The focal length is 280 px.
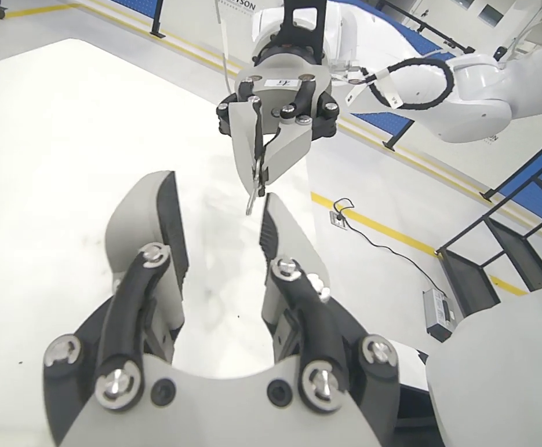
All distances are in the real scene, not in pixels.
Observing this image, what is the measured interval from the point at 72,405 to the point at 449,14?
576.0cm

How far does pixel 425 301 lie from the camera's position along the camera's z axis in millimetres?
1808

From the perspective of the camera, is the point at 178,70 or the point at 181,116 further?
the point at 178,70

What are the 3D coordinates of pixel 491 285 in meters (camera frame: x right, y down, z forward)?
(1.627, 0.456, 2.265)

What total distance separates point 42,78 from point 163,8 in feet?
10.59

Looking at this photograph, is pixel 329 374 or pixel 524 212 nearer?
pixel 329 374

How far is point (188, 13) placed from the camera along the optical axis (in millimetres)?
2702

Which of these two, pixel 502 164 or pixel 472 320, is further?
pixel 502 164

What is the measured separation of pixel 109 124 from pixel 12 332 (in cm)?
32.0

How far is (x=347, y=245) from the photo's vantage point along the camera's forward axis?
1868 millimetres

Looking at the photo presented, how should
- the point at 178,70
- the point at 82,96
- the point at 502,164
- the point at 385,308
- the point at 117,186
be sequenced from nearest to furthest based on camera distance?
the point at 117,186 < the point at 82,96 < the point at 385,308 < the point at 178,70 < the point at 502,164

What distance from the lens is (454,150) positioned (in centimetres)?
389.0

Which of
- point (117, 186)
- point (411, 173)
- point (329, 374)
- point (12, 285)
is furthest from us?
point (411, 173)

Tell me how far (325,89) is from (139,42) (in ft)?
10.58

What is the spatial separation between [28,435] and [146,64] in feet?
9.22

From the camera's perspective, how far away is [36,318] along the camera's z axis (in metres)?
0.20

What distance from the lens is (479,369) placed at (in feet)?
1.23

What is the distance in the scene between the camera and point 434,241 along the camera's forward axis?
2.49m

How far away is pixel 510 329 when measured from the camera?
368 mm

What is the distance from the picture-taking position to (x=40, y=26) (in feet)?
5.85

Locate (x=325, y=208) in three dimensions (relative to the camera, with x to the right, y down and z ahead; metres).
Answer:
(0.382, -0.111, 2.049)

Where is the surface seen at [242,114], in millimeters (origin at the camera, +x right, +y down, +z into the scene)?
(-19, -72, 178)

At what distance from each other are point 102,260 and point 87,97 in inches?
12.53
